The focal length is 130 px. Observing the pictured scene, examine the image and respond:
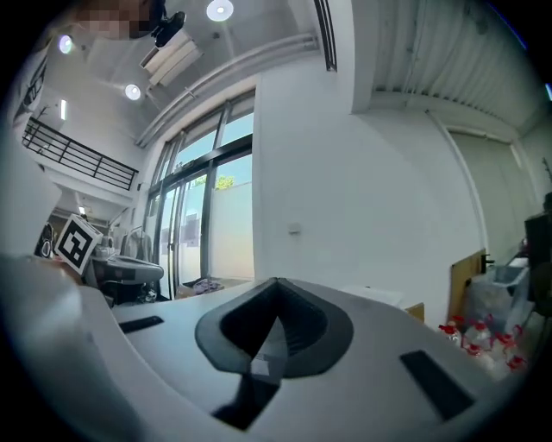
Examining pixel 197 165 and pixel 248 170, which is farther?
pixel 197 165

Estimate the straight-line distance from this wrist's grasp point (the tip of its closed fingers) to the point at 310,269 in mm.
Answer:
939

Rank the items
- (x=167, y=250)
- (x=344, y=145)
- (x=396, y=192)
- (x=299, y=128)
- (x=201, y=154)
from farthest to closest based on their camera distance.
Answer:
1. (x=201, y=154)
2. (x=167, y=250)
3. (x=299, y=128)
4. (x=344, y=145)
5. (x=396, y=192)

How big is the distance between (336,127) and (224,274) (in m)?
2.167

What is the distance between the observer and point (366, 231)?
0.866 m

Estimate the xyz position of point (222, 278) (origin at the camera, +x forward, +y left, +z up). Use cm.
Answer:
(155.0, 74.9, -80.5)

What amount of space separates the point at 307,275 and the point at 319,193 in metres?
0.661

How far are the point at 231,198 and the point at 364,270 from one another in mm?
1738

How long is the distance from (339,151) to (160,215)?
363.9cm

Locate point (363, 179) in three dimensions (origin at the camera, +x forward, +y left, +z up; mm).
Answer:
(940, -699, 317)

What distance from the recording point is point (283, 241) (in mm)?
1056

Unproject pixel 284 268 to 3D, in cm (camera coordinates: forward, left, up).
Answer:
(100.9, -4.4, -40.7)

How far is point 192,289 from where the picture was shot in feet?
3.630

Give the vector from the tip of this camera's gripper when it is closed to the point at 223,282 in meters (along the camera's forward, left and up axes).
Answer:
(1.347, 0.678, -0.760)

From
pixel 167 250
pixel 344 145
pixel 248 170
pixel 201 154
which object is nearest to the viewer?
pixel 344 145

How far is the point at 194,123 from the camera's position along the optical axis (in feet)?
9.857

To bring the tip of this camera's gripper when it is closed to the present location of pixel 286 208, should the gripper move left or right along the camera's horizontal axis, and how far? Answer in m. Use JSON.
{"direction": "right", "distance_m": 0.076}

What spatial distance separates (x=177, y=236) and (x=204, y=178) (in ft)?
3.878

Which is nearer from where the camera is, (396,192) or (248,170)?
(396,192)

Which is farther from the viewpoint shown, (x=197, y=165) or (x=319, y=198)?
(x=197, y=165)

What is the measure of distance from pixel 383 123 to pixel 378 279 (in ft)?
4.882

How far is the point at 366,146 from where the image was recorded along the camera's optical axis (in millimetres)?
972

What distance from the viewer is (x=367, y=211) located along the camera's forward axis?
88.7 cm

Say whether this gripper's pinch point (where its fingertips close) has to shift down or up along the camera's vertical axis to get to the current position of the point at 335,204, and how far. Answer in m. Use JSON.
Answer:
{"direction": "up", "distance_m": 0.159}

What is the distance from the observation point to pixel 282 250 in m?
1.043

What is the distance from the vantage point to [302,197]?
107.7 centimetres

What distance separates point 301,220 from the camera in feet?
3.418
